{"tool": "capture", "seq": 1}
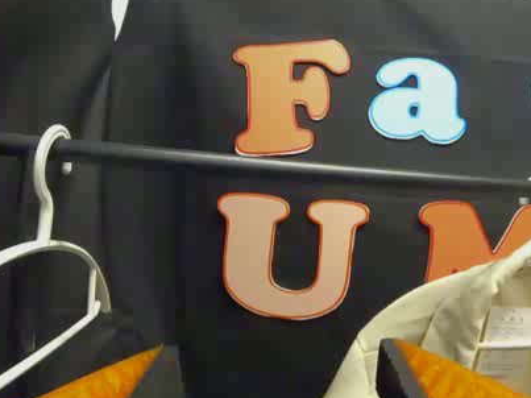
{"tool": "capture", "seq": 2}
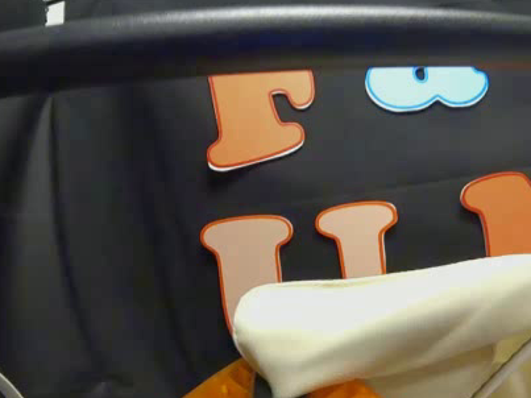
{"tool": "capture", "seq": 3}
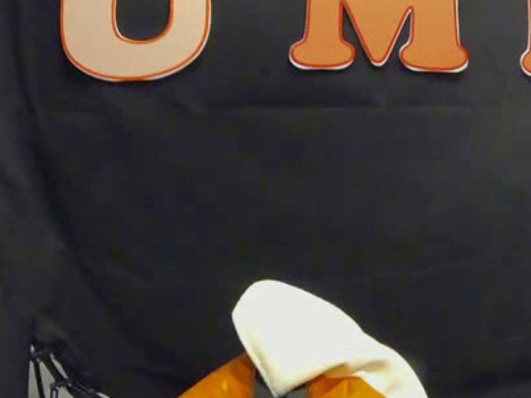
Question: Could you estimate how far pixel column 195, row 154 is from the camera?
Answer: 68.9 cm

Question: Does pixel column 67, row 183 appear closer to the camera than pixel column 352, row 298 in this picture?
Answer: yes

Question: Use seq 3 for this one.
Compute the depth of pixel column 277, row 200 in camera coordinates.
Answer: 73.8 cm

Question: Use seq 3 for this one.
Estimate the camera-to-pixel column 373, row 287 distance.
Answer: 83.0 cm

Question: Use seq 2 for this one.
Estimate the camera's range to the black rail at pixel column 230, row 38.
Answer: 8.6 cm

